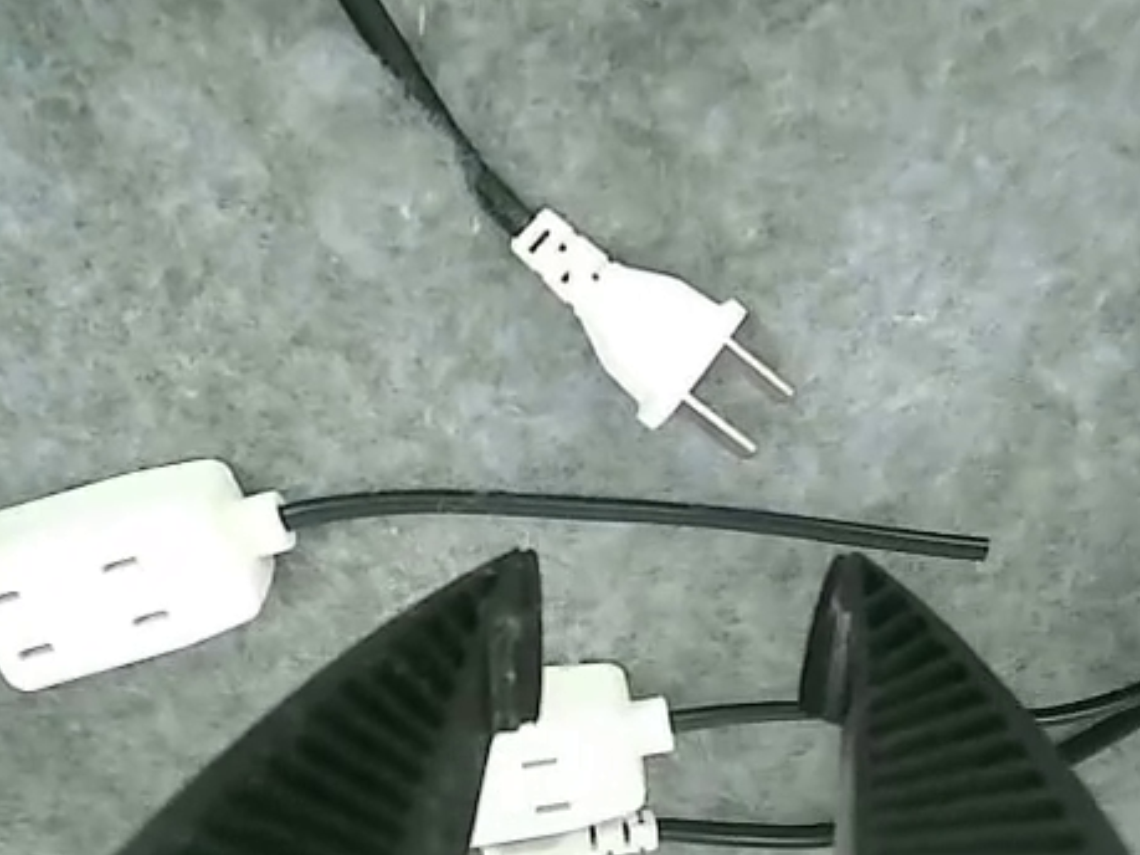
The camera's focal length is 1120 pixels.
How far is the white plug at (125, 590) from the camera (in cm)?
20.3
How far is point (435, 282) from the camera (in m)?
0.192
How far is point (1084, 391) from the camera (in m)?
0.201
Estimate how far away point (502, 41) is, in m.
0.175
